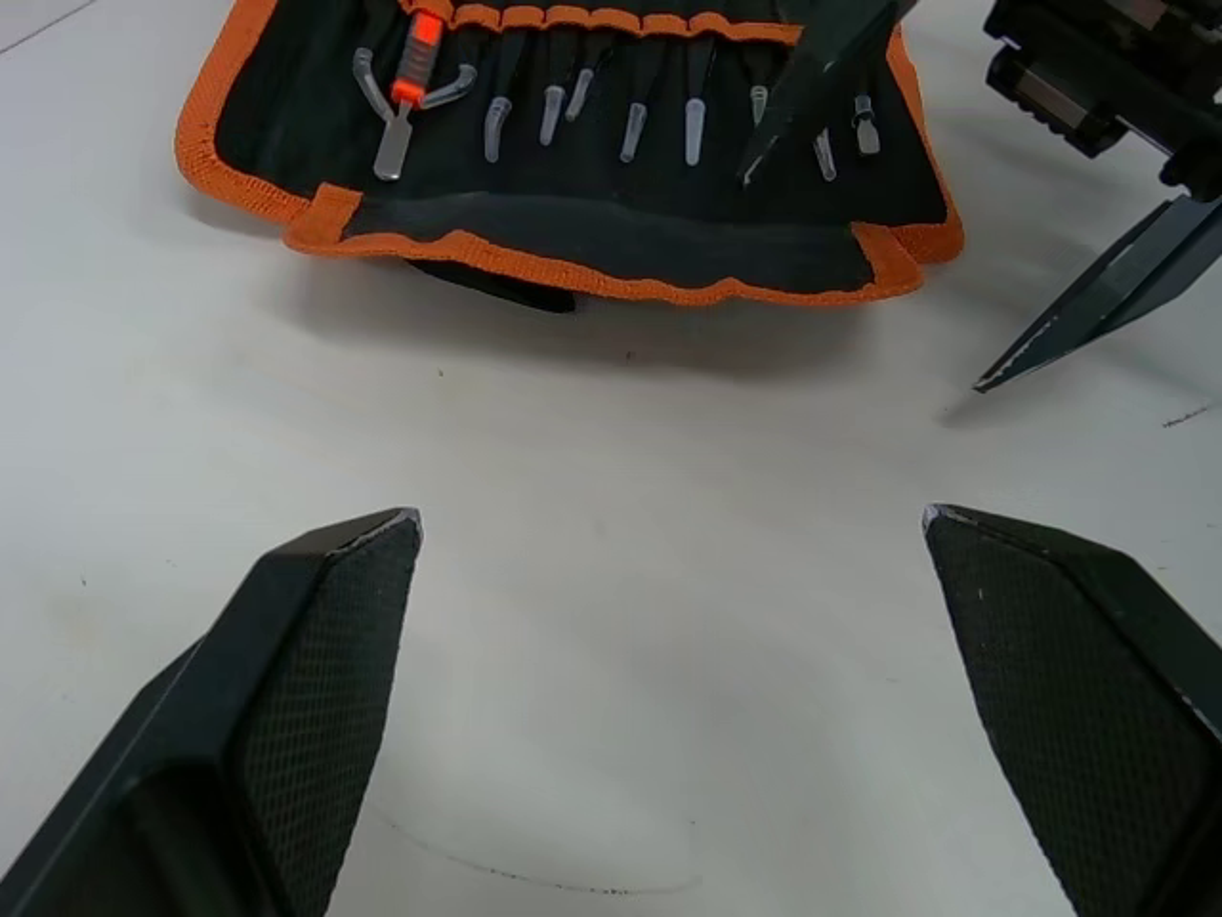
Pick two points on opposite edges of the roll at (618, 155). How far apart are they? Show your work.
Physical span ≈ 22.0 cm
Edges: (176, 155), (932, 155)
Apparent span = 932 - 176 = 756 px
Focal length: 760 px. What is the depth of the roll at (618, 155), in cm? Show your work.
Depth = focal length × physical span / apparent span = 760 × 22.0 / 756 = 22.1 cm
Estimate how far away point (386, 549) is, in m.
0.091
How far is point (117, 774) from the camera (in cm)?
5.4
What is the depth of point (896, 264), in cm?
18.9
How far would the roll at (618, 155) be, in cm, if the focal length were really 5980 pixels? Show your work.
Depth = focal length × physical span / apparent span = 5980 × 22.0 / 756 = 174.0 cm
